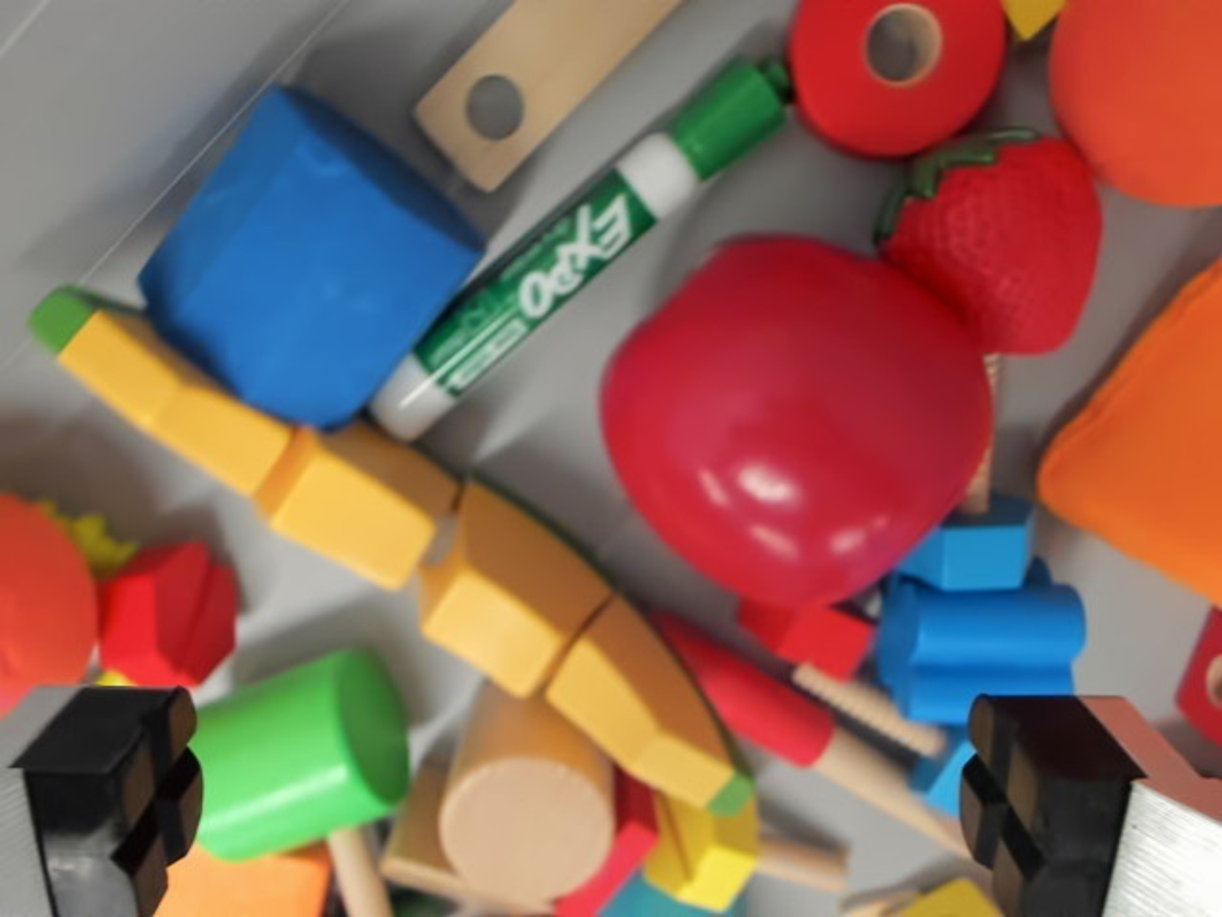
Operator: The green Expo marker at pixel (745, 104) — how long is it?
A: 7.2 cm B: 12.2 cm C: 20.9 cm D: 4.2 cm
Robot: B: 12.2 cm
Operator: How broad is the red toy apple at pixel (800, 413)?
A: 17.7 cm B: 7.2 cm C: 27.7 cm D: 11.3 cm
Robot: B: 7.2 cm
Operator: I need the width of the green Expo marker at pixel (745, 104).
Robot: 1.7 cm
